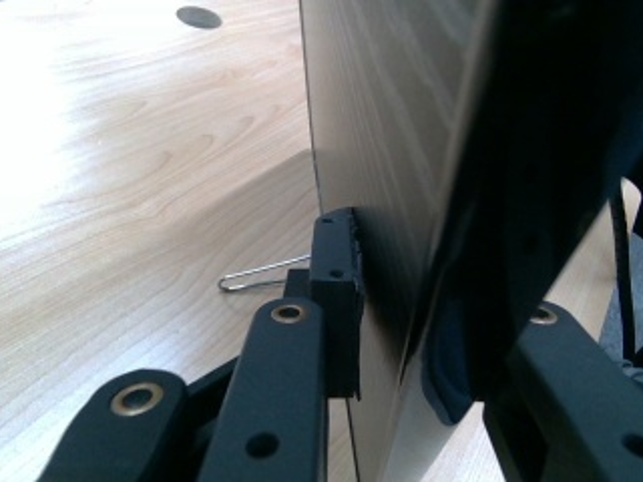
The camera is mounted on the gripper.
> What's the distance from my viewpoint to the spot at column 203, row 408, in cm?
6.9 centimetres
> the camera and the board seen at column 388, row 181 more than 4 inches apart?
nope
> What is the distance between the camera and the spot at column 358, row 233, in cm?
11.6 centimetres
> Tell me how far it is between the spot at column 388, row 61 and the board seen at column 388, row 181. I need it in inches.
0.8 inches
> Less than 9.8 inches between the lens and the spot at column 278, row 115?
nope
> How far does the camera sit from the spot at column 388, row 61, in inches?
2.8 inches
